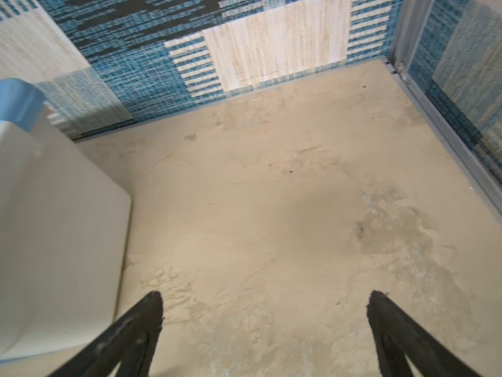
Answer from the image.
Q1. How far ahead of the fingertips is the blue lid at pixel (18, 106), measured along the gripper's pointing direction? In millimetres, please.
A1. Approximately 138 mm.

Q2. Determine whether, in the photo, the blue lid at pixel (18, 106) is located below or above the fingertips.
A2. In the photo, the blue lid at pixel (18, 106) is above the fingertips.

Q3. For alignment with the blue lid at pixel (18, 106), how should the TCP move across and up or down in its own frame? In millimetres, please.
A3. Shift 216 mm to the left and 62 mm up.

